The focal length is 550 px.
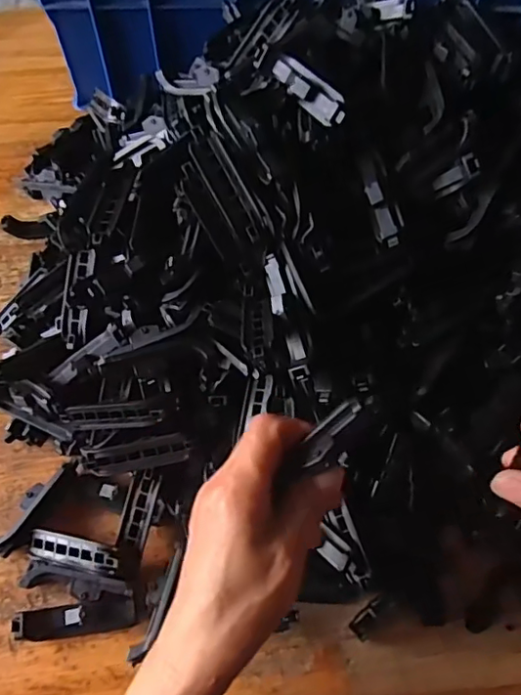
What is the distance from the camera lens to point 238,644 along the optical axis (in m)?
0.230

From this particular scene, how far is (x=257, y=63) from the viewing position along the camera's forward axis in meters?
0.343

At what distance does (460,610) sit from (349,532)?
3.20 inches

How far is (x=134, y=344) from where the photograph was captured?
33.8 cm

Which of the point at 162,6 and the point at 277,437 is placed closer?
the point at 277,437

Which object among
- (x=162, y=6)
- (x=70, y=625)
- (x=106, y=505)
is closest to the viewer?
(x=70, y=625)

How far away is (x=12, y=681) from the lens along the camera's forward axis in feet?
1.004

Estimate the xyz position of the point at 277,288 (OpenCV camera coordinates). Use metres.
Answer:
(0.009, -0.034, 0.331)

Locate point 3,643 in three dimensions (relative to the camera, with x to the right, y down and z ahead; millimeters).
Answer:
(-154, 177, 317)

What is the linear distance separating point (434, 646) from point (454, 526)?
0.071 meters

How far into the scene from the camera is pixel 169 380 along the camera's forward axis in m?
0.357

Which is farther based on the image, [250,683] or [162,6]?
[162,6]

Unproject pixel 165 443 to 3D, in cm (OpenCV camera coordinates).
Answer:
(-5.8, 5.9, 33.5)

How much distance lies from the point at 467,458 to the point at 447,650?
113mm

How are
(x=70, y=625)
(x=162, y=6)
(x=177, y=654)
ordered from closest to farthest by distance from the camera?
(x=177, y=654) < (x=70, y=625) < (x=162, y=6)

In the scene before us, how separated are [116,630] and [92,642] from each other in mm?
16

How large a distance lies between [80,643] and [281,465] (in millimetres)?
177

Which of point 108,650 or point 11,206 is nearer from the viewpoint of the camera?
point 108,650

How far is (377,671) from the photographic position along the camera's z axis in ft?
1.043

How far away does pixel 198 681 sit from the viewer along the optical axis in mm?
227

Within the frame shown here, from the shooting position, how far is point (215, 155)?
317mm

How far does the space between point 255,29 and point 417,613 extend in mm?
376

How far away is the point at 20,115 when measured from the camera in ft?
1.840
